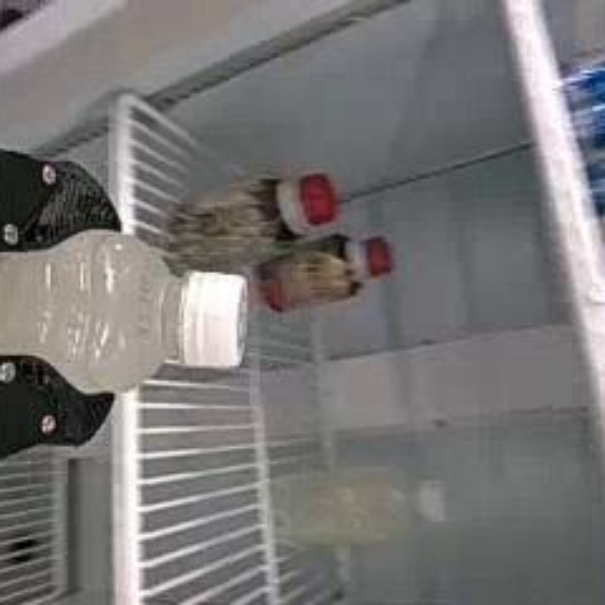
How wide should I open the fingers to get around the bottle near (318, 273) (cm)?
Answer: 5.5cm
